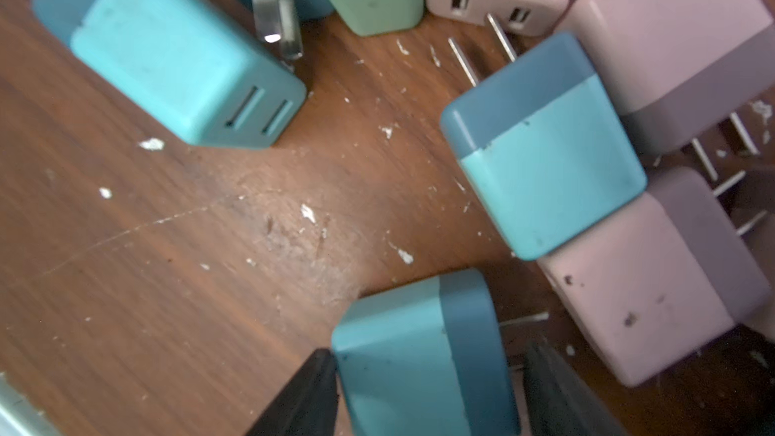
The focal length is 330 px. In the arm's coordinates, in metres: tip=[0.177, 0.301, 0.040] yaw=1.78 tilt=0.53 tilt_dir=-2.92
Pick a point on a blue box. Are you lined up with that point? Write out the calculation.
Blue box: pixel (416, 340)
Going straight down, the gripper lands at: (422, 368)
Offset right in the image ≈ -0.001 m
Offset up in the image ≈ 0.009 m
Image right, in the arm's axes = (cos(yaw), sin(yaw)) = (cos(1.78), sin(1.78)) = (-0.208, 0.978)
Image up, in the arm's axes = (-sin(yaw), cos(yaw)) = (-0.978, -0.208)
Move = offset right · image right + offset up · image up = -0.001 · (-0.208, 0.978) + 0.009 · (-0.978, -0.208) = (-0.009, -0.003) m
Target = tip + move = (0.177, 0.301) + (-0.009, -0.003) = (0.168, 0.298) m
Length of the move = √((-0.009)² + (-0.003)²) = 0.009 m
Lined up (within 0.02 m)? 0.009 < 0.02, so yes
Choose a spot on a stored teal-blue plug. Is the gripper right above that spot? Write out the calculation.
Stored teal-blue plug: pixel (134, 24)
Going straight down, the gripper lands at: (422, 368)
Offset right in the image ≈ -0.069 m
Offset up in the image ≈ 0.083 m
Image right, in the arm's axes = (cos(yaw), sin(yaw)) = (cos(1.78), sin(1.78)) = (-0.208, 0.978)
Image up, in the arm's axes = (-sin(yaw), cos(yaw)) = (-0.978, -0.208)
Move = offset right · image right + offset up · image up = -0.069 · (-0.208, 0.978) + 0.083 · (-0.978, -0.208) = (-0.067, -0.085) m
Target = tip + move = (0.177, 0.301) + (-0.067, -0.085) = (0.110, 0.216) m
Length of the move = √((-0.067)² + (-0.085)²) = 0.108 m
Lined up (within 0.02 m)? 0.108 ≥ 0.02, so no
